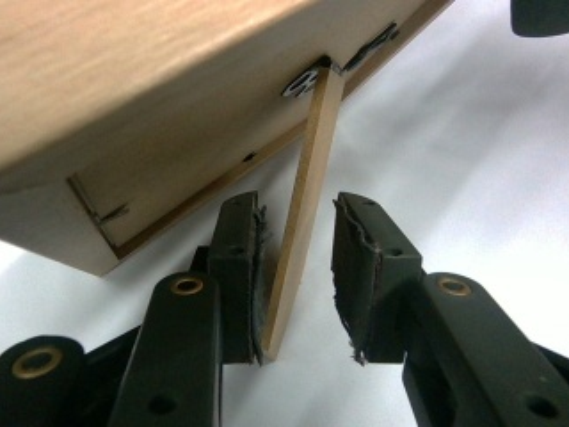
[request] Depth to the thin wooden prop strip at 310,178, please. Give it in m. Number only.
[reply] 0.095
[request] Which has the lower depth value, the surface at 493,104 or the surface at 274,168?
[reply] surface at 274,168
[request] Could you estimate how far the surface at 509,347 is from the camera (m)? Number only.
[reply] 0.058
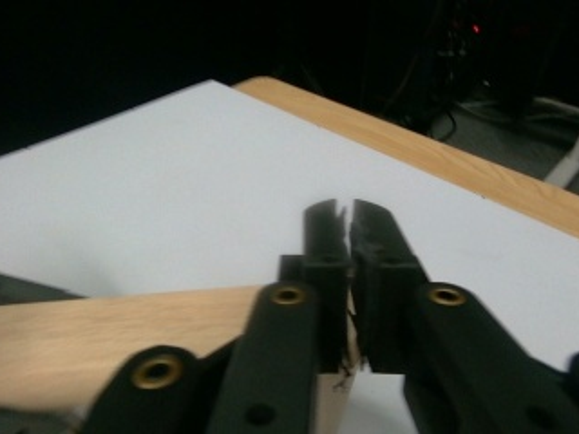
[request] Depth to the block at 102,348, please. Give it in m. Number only.
[reply] 0.115
[request] Which has the lower depth value, the surface at 290,301 or the surface at 221,73?
[reply] surface at 290,301
[request] Could you estimate how far the surface at 373,319 is from the camera (m)? Number only.
[reply] 0.078
